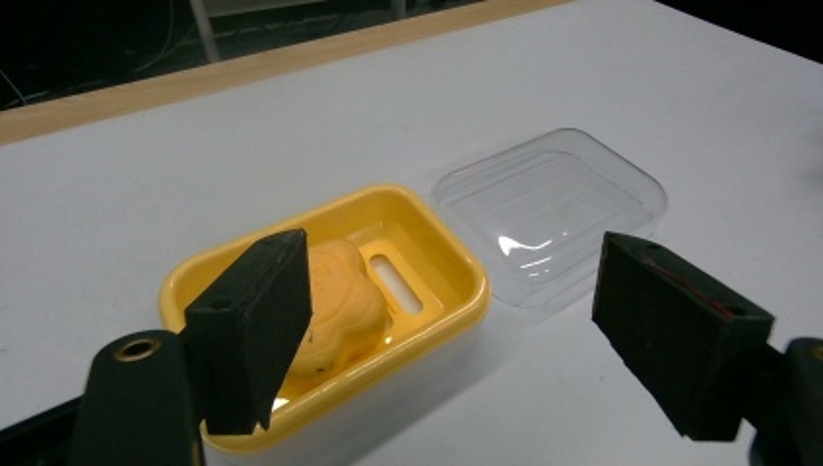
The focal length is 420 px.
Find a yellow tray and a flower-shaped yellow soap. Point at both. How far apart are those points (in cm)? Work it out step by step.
Yellow tray: at (381, 218), depth ≈ 23.2 cm
Flower-shaped yellow soap: at (350, 315), depth ≈ 16.4 cm
Offset across the image ≈ 4.1 cm
Depth offset = 23.2 − 16.4 = 6.8 cm
Straight-line distance = √(offset across the image² + depth offset²) = √(4.1² + 6.8²) = 7.9 cm
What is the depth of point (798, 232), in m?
0.265
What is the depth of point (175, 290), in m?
0.180
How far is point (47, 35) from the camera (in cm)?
122.2
